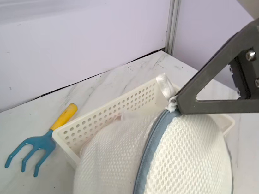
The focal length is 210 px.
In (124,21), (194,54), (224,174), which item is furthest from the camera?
(194,54)

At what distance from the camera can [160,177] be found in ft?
0.512

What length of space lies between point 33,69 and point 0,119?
0.148 m

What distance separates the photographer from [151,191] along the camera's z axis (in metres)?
0.152

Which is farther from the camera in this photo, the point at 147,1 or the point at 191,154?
the point at 147,1

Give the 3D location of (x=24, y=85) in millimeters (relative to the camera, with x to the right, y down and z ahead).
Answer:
(-279, -23, 629)

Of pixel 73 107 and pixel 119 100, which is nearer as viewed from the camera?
pixel 119 100

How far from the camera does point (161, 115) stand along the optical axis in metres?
0.171

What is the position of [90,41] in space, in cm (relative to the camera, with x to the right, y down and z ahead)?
(-11.5, -15.7, 70.9)

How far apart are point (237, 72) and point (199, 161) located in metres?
0.080

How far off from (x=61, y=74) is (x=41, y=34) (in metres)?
0.123

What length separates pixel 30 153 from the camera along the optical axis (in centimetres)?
48.6

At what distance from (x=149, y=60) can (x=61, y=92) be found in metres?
0.366

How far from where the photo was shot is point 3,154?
0.503m

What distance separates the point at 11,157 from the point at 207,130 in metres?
0.441

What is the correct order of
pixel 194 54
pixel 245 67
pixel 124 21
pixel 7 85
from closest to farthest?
pixel 245 67 → pixel 7 85 → pixel 124 21 → pixel 194 54

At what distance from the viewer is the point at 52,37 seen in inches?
24.73

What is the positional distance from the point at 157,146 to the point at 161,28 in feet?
2.689

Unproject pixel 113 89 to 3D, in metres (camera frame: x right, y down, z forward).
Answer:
(-0.048, -0.020, 0.719)

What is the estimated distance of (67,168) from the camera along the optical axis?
1.561ft

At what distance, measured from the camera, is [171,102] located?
0.574ft

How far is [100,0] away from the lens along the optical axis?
676 mm

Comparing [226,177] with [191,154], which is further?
[226,177]
